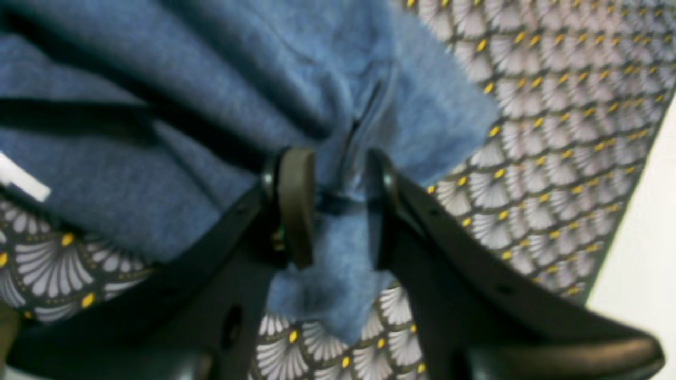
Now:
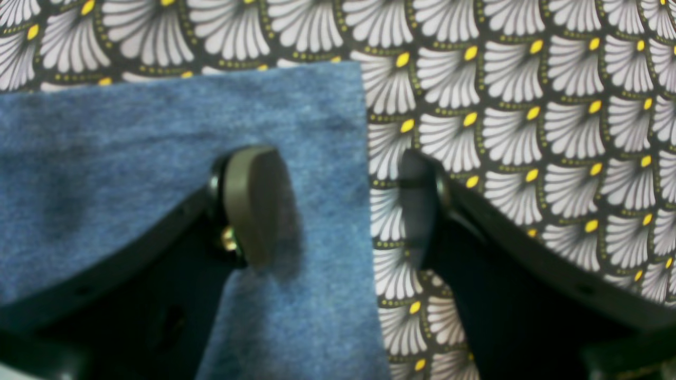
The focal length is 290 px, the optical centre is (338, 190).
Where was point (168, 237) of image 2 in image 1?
on the gripper
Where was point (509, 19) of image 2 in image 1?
out of view
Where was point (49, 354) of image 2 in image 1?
on the gripper
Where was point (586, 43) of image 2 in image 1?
out of view
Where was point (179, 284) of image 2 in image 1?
on the gripper
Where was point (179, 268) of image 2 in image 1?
on the gripper
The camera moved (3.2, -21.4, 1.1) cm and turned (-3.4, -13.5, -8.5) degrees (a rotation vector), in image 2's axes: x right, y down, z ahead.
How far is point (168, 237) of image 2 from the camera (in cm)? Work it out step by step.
Same point in image 1: it moves with the camera, so can't triangulate
Estimated depth: about 7.0 cm
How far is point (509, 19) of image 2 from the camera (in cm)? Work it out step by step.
Same point in image 1: out of view, so can't triangulate
Estimated depth: about 11.5 cm
